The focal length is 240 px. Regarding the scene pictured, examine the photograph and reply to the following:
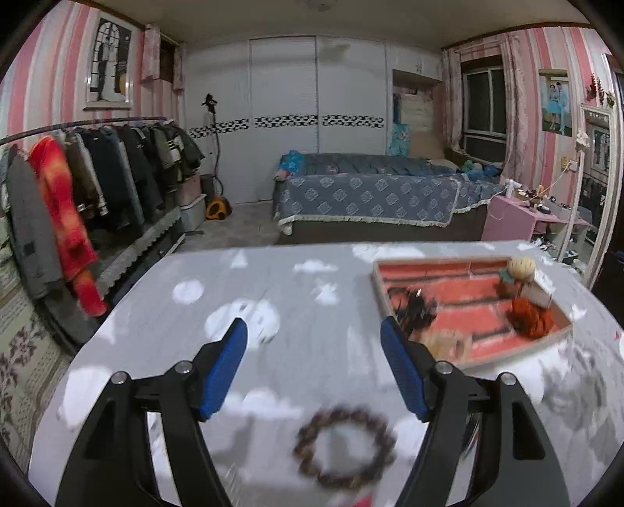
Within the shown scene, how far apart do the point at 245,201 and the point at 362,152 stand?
73.72 inches

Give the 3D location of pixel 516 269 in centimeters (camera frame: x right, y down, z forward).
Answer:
(35.2, 2.3, 30.3)

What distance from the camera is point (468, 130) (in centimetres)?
259.8

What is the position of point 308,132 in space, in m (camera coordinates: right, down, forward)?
(-0.059, -1.723, 3.054)

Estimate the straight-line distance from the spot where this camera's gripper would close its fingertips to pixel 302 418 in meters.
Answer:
0.147

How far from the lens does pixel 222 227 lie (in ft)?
8.784

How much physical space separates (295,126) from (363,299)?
10.632ft

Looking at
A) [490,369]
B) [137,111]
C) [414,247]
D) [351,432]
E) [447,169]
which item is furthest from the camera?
[447,169]

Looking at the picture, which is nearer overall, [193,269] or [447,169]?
[193,269]

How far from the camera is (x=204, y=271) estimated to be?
1.446ft

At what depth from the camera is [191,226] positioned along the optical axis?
2526mm

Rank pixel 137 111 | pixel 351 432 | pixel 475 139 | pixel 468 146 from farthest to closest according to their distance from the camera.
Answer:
pixel 468 146
pixel 475 139
pixel 137 111
pixel 351 432

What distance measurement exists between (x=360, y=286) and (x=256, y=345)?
0.204m

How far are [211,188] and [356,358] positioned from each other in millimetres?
3143

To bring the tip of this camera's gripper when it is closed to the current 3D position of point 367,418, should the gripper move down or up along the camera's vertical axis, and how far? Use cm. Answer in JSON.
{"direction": "down", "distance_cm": 12.6}

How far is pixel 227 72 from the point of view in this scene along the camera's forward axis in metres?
2.479

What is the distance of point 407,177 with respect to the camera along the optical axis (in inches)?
58.60

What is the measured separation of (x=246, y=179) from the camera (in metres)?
3.274

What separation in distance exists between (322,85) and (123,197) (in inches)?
112.97

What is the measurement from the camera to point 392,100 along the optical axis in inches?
111.59

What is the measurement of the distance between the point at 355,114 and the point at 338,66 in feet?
2.558

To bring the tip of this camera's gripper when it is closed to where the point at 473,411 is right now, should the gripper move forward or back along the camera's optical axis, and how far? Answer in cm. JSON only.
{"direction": "back", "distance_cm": 7.5}

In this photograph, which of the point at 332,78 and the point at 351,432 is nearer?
the point at 351,432

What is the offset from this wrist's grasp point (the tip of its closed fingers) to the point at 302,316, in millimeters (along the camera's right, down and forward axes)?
(-15, 53, 209)

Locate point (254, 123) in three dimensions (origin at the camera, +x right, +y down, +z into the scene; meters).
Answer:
(-0.804, -1.848, 2.921)

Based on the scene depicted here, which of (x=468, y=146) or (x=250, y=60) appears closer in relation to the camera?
(x=250, y=60)

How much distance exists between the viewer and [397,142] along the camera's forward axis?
10.305 feet
